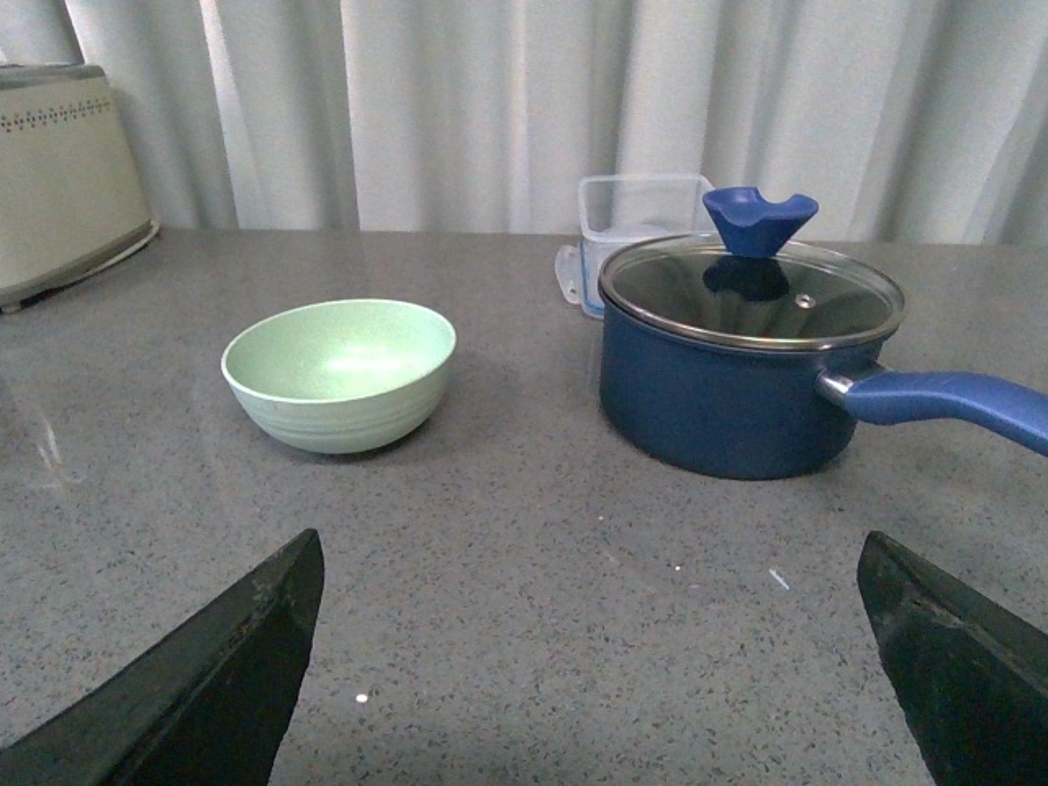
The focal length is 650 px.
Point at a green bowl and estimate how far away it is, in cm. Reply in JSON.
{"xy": [339, 370], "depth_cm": 44.0}
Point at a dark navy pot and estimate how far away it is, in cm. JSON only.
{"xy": [745, 365], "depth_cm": 32.2}
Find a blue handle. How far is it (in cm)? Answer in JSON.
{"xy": [950, 402], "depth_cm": 27.0}
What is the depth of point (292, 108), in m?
0.719
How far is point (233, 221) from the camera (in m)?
0.804
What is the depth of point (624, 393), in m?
0.385
